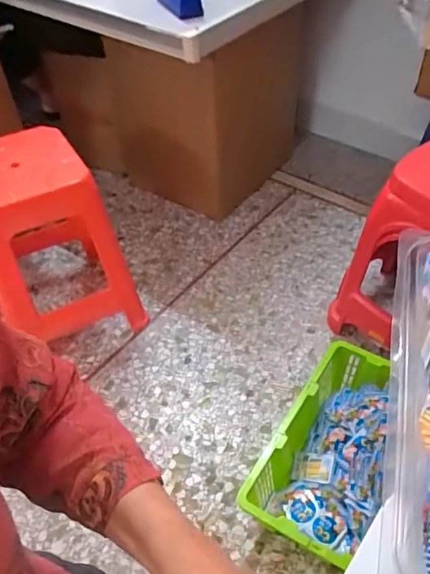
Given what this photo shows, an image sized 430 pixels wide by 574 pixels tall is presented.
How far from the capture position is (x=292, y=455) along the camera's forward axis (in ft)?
3.431

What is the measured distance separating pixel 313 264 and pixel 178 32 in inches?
28.63

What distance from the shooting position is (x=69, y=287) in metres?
1.559

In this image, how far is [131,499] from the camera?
0.946 feet

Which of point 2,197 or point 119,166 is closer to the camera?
point 2,197

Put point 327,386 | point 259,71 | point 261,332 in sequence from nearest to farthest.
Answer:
1. point 327,386
2. point 261,332
3. point 259,71

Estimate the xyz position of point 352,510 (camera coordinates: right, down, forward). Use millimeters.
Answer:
(285, 465, 944)

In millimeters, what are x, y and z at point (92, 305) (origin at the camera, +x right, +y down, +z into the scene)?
(-308, 55, 1273)

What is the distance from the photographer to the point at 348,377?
3.850 feet

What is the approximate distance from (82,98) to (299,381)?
117.7 centimetres

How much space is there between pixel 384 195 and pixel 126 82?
93.0 centimetres

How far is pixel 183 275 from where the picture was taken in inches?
61.57

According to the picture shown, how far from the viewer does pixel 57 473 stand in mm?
319

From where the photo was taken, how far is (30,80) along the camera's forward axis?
79.71 inches

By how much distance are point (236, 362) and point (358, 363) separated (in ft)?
1.108

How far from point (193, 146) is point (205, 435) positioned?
38.13 inches

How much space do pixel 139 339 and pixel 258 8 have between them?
0.844 metres

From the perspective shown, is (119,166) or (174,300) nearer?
(174,300)

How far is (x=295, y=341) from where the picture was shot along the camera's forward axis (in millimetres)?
1365

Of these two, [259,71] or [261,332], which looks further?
[259,71]

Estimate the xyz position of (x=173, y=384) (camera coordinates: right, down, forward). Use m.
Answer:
(-0.108, 0.262, 1.270)

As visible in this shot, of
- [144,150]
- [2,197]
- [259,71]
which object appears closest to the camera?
[2,197]

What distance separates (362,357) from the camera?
44.64 inches
